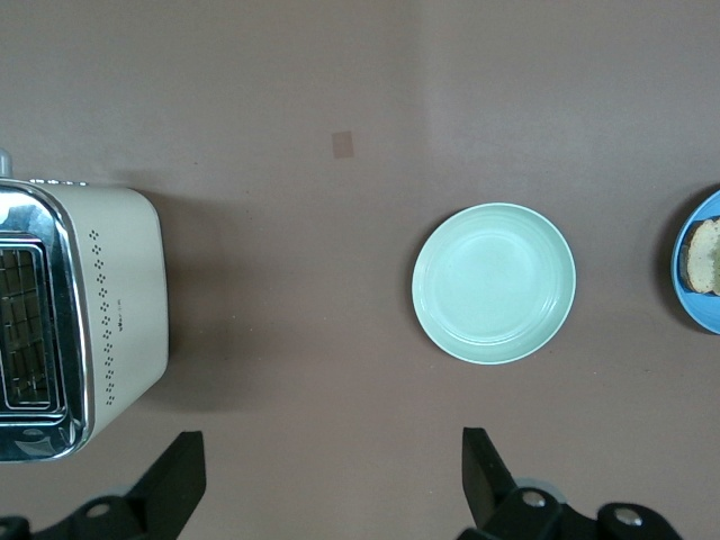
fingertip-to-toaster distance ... 311 mm
